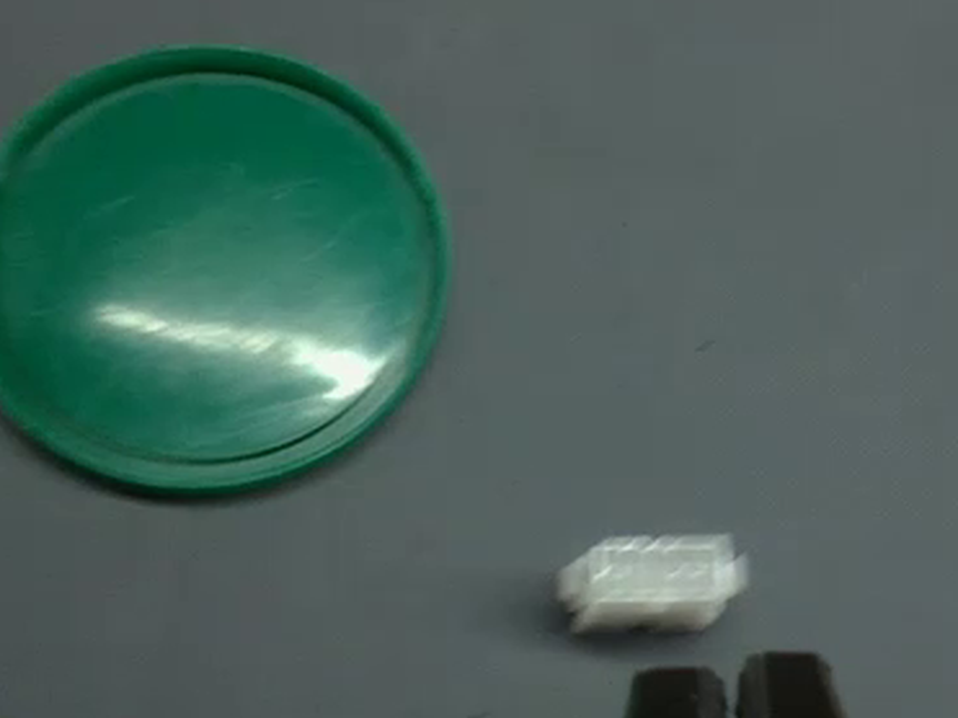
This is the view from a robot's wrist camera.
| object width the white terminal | 1.5 cm. |
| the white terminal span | 3.3 cm. |
